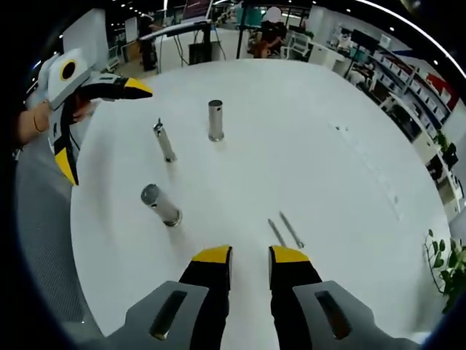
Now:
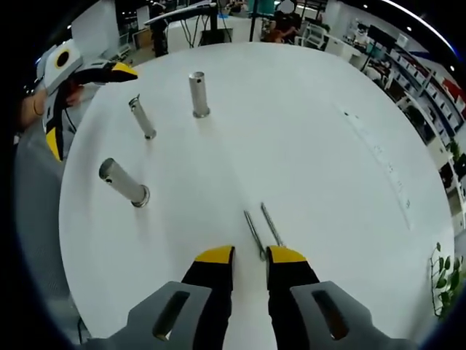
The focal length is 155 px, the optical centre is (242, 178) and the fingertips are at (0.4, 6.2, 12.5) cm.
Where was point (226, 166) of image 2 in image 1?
[247, 185]
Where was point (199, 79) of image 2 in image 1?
[218, 107]
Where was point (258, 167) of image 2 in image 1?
[272, 183]
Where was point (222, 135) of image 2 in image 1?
[238, 157]
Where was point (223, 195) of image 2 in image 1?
[248, 209]
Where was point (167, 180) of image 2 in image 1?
[196, 200]
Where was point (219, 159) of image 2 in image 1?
[239, 179]
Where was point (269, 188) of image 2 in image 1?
[282, 200]
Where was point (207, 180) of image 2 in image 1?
[233, 198]
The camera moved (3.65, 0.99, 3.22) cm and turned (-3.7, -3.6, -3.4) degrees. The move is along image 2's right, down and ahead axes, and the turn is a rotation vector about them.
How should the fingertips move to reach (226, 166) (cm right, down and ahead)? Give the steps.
Match in image 1: (247, 185)
Lens distortion: small
Corrected for the turn = (247, 185) rotated by (3.7, 3.6, 3.4) degrees = (257, 176)
Disparity in x = 257 − 226 = 31 px
Pixels from centre = 257 − 242 = 15 px
Depth = (focal length × move right − pixels from centre × move ahead) / disparity = (155 × 3.65 − 15 × 3.22) / 31 = (565.75 − 48.3) / 31 = 517.45 / 31 = 16.7 cm
Right of the camera = (x − centre x) × depth / focal length = (226 − 242) × 16.7 / 155 = -1.7 cm
Down from the camera = (y − centre y) × depth / focal length = (166 − 178) × 16.7 / 155 = -1.3 cm
From the fingertips = (right, down, depth) − fingertips = (-1.7, -1.3, 16.7) − (0.4, 6.2, 12.5) = (-2.1, -7.5, 4.2) cm
Between the fingers? no
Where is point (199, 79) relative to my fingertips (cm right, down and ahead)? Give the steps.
Match in image 1: (218, 107)
Lens distortion: too large to triangulate
Estimated depth ≈ 14.8 cm
Right of the camera ≈ -5.0 cm
Down from the camera ≈ -11.5 cm
From the fingertips = (right, down, depth) − fingertips = (-5.0, -11.5, 14.8) − (0.4, 6.2, 12.5) = (-5.4, -17.7, 2.3) cm
Between the fingers? no
